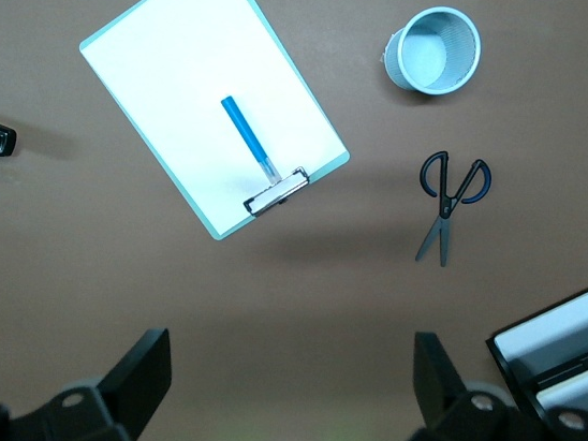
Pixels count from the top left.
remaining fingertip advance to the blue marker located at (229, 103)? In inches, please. About 15.1 in.
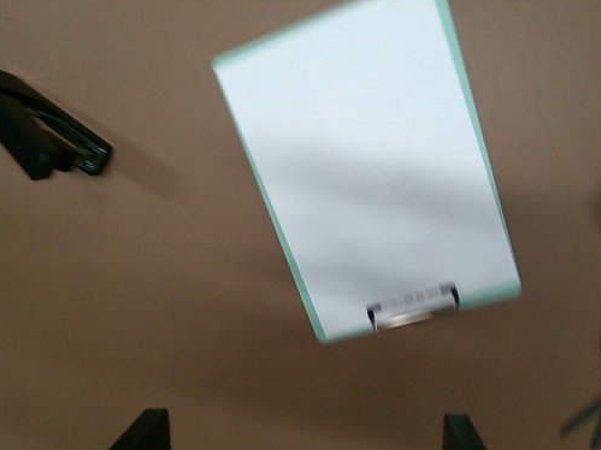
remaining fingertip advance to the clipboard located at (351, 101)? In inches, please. About 11.7 in.
